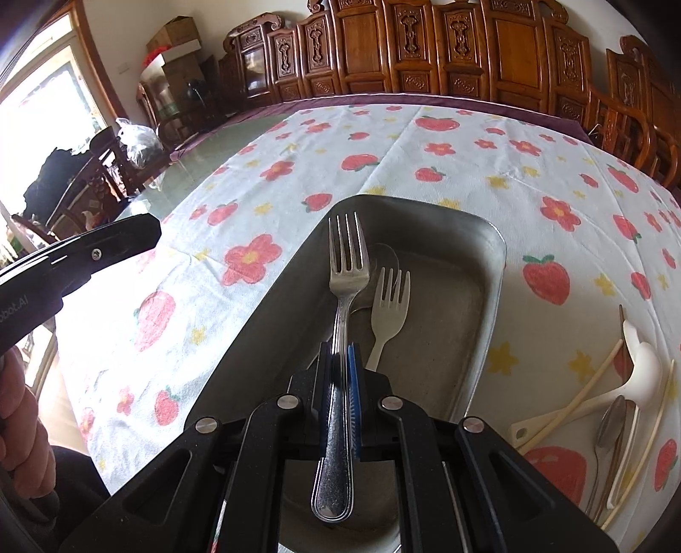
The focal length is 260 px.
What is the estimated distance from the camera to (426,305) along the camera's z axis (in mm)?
181

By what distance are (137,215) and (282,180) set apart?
0.271 meters

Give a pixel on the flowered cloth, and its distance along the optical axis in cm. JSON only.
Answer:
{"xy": [426, 141], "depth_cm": 33.5}

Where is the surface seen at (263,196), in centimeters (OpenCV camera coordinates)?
(-10.0, -12.0, 32.5)

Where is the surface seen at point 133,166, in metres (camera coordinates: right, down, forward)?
(-1.201, -0.702, 1.056)

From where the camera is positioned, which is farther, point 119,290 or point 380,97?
point 380,97

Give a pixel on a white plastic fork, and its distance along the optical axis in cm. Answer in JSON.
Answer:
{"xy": [390, 306], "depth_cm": 17.6}

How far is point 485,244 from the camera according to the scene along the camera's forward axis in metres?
0.152

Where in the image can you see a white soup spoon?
[643, 370]

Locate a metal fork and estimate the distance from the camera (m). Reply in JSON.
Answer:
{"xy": [347, 272], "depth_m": 0.163}

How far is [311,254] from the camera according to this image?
0.571 ft

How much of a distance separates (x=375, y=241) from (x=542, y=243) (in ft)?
0.529

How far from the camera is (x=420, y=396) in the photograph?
0.479 feet

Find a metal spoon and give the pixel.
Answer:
(613,421)

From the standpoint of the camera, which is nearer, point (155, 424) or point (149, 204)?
point (155, 424)

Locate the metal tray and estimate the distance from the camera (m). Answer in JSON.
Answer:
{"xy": [490, 255], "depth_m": 0.152}

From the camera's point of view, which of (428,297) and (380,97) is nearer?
(428,297)

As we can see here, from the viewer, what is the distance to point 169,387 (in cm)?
18.5

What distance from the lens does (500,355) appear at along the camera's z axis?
0.147 meters

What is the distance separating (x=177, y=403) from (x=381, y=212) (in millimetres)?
227

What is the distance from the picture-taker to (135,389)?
0.189 metres

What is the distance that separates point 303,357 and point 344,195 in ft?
0.619

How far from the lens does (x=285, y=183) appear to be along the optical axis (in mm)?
333
